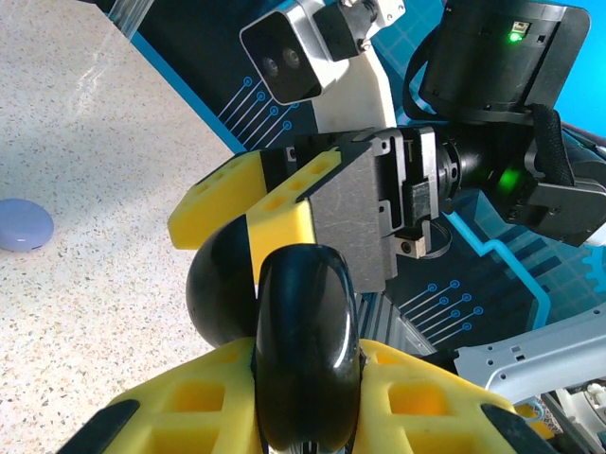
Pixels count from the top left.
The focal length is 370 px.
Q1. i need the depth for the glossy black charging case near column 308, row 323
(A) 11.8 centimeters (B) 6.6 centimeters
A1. B

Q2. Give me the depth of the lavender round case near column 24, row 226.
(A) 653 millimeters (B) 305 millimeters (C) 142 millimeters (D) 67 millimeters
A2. B

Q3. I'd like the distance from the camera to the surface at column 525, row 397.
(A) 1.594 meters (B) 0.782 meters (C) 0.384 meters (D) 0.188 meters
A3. C

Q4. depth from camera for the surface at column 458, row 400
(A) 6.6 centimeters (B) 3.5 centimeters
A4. A

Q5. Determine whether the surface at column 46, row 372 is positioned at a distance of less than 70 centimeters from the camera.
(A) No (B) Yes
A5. B

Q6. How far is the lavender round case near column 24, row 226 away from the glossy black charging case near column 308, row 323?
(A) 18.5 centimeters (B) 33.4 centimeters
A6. B

